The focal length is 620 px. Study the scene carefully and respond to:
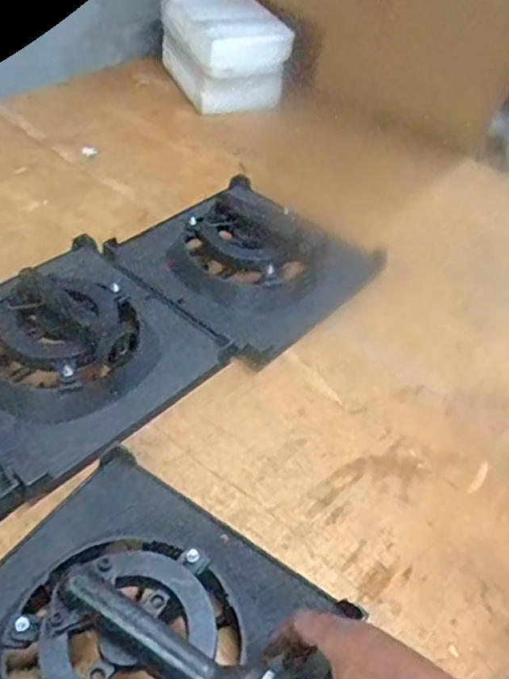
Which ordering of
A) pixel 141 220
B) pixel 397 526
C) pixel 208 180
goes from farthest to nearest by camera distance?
pixel 208 180 > pixel 141 220 > pixel 397 526

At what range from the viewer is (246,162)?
1.154m

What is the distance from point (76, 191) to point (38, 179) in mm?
65

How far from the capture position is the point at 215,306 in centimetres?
81.8

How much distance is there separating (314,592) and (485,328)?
1.509ft

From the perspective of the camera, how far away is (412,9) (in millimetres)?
1212

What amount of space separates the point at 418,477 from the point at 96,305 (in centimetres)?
41.6

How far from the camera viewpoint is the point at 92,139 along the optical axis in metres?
1.102

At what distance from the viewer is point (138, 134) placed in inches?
45.00

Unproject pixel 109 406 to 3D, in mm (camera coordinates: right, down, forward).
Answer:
(-159, 74, 678)

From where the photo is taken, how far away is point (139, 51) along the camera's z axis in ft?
4.477

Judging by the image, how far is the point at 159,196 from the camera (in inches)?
40.51

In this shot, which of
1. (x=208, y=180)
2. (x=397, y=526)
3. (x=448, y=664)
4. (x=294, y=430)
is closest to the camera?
(x=448, y=664)

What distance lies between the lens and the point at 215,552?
23.03 inches

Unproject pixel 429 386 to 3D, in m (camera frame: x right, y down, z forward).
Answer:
(0.218, 0.059, 0.787)

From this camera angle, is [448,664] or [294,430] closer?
[448,664]

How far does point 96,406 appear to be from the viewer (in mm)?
677

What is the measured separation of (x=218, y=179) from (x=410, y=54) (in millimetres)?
507

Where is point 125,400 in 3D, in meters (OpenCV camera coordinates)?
(-0.143, 0.068, 0.688)

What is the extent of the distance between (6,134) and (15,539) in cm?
75.7

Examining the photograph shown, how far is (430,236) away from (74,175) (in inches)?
23.20

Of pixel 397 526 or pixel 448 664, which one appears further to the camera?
pixel 397 526

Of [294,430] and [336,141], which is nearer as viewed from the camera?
[294,430]
